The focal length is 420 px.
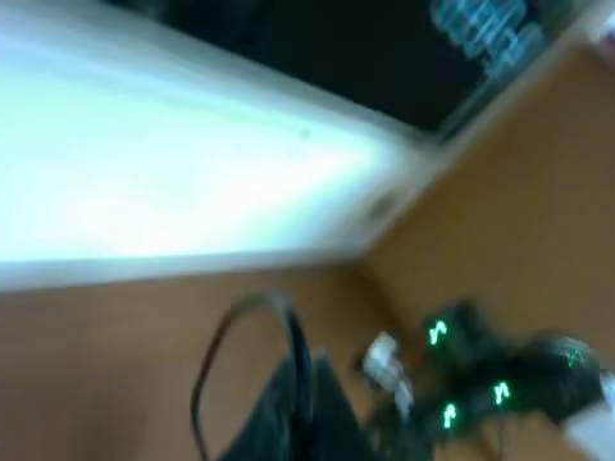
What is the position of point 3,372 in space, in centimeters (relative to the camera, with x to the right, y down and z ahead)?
(-37.7, 17.6, 51.5)

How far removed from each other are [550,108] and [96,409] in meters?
1.059

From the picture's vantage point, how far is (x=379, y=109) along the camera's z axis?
0.849 metres

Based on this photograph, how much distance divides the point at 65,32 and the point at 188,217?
36.5 cm

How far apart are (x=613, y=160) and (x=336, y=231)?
2.072 ft

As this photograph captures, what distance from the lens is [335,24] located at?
2.049 feet

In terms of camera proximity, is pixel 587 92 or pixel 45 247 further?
pixel 587 92

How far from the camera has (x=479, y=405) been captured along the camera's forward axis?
412mm

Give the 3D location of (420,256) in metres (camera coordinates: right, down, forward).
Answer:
(0.316, 0.073, 1.157)

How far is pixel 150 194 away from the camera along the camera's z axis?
2.050 feet

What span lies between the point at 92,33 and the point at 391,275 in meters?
0.983

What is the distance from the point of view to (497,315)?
1.011 metres

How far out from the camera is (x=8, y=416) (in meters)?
0.490

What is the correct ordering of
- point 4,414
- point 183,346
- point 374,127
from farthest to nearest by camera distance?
1. point 374,127
2. point 183,346
3. point 4,414

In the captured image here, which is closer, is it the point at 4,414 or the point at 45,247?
the point at 4,414

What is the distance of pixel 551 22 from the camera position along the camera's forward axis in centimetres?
90.9

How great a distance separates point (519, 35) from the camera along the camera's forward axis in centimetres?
88.7

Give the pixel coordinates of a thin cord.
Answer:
(205,370)
